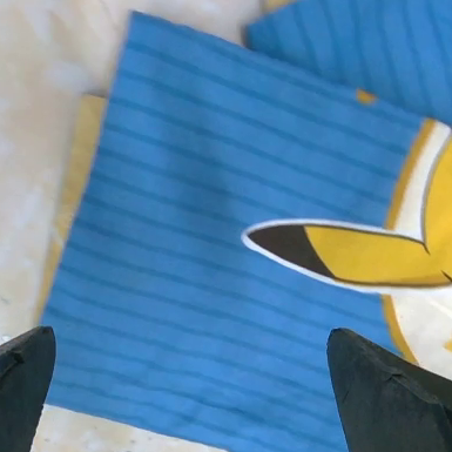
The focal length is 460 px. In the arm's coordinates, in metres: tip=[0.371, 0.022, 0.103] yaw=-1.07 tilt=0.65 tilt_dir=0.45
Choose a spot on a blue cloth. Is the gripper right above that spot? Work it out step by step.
Blue cloth: pixel (191, 338)
Where the gripper would land: (186, 278)
Error right in the picture ≈ 0.002 m
Error up in the picture ≈ -0.031 m
Picture right, in the arm's axes = (cos(yaw), sin(yaw)) = (cos(-1.07), sin(-1.07)) = (0.480, -0.877)
Picture up, in the arm's axes = (-sin(yaw), cos(yaw)) = (0.877, 0.480)
Move = error right * picture right + error up * picture up = 0.002 * (0.480, -0.877) + (-0.031) * (0.877, 0.480) = (-0.026, -0.017) m
Goal = tip + move = (0.371, 0.022) + (-0.026, -0.017) = (0.345, 0.005) m
Distance to move = sqrt((-0.026)^2 + (-0.017)^2) = 0.031 m
Lined up (within 0.02 m)? 0.031 >= 0.02, so no
